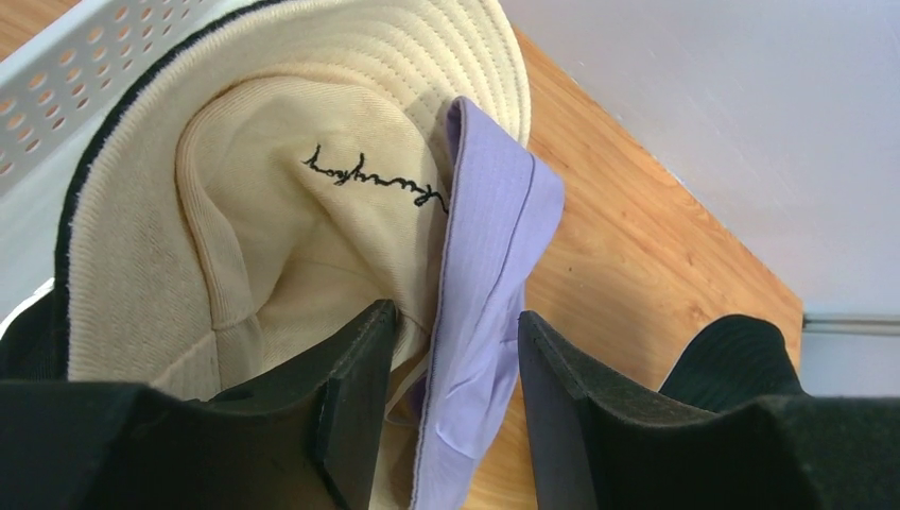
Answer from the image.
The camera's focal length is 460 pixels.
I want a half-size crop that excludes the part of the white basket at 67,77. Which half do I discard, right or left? left
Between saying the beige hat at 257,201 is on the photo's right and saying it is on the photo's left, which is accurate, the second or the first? the second
